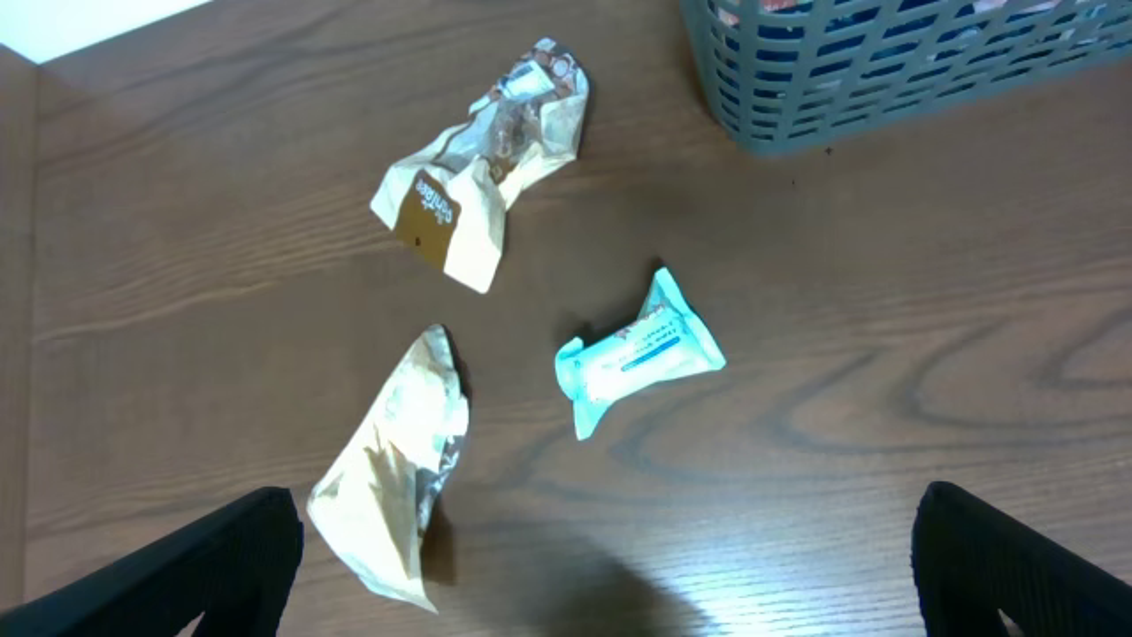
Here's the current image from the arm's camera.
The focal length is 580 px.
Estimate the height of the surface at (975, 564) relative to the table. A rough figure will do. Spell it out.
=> thirty-seven centimetres
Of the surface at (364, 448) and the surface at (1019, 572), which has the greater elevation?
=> the surface at (1019, 572)
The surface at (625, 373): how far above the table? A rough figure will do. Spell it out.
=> four centimetres
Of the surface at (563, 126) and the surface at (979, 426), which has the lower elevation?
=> the surface at (979, 426)
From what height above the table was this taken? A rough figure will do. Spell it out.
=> forty-six centimetres
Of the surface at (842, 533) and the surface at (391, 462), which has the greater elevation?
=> the surface at (391, 462)
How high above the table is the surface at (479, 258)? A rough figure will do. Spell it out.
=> two centimetres
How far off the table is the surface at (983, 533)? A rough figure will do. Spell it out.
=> thirty-seven centimetres
